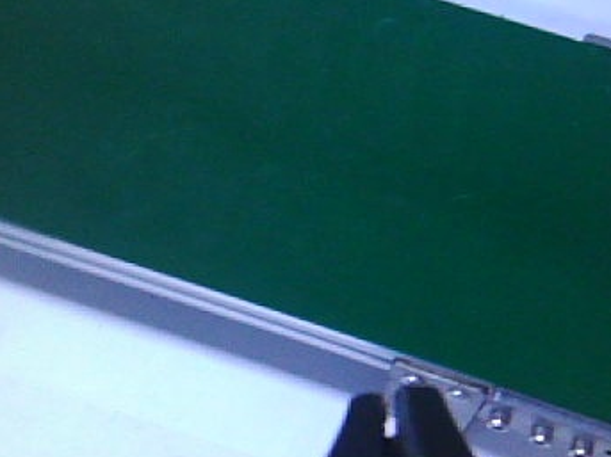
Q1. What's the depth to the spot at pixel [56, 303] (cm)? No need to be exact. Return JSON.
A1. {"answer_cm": 37}

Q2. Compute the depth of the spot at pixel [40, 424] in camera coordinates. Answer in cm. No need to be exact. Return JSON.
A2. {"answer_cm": 35}

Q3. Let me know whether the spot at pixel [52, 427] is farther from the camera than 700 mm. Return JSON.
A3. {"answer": false}

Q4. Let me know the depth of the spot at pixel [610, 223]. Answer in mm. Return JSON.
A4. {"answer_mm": 309}

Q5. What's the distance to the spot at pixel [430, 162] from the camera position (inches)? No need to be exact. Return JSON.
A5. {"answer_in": 13}

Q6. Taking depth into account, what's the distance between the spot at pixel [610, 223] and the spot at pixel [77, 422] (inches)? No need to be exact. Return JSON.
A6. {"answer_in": 9}

